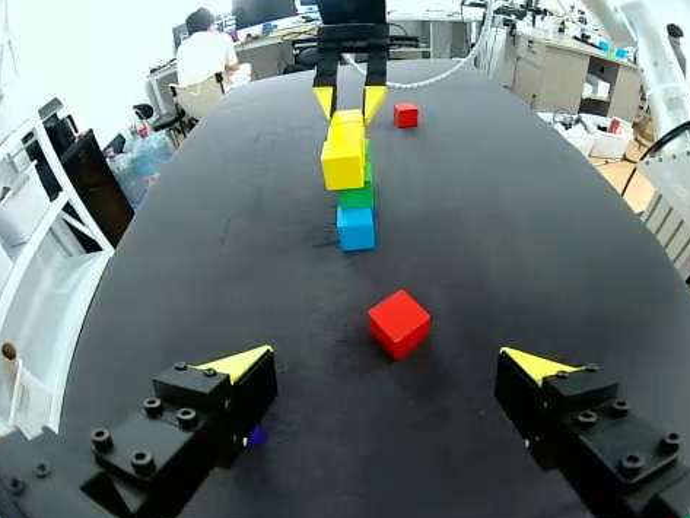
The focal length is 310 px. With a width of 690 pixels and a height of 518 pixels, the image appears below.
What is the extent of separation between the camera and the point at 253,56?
2.377 metres

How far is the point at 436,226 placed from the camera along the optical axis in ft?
0.934

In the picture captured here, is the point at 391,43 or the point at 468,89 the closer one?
the point at 391,43

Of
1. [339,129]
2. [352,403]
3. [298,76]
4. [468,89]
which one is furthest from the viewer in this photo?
[298,76]

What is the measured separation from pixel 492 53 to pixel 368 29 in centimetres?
245.9

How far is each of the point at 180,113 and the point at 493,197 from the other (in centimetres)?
235.2

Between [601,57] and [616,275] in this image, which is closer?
[616,275]

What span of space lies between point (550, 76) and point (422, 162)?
6.202 feet

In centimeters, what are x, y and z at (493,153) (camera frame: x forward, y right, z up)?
(36.1, 19.8, 14.1)

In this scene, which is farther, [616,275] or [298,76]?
[298,76]

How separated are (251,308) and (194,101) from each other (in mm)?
2068

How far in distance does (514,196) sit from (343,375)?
10.27 inches

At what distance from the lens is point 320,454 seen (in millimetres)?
168

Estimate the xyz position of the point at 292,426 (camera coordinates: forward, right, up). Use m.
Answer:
(0.183, -0.038, -0.112)

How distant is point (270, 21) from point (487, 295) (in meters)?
2.979

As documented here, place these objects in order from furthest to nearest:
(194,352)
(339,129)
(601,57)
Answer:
(601,57) > (339,129) > (194,352)

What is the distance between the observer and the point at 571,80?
137.8 cm

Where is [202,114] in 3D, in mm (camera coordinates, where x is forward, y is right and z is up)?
(1828, -1040, 982)

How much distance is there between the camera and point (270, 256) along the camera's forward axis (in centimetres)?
28.8

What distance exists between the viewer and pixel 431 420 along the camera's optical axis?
173 mm

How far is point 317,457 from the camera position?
0.549ft

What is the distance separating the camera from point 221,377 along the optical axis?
0.074m

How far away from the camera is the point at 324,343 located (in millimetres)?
222
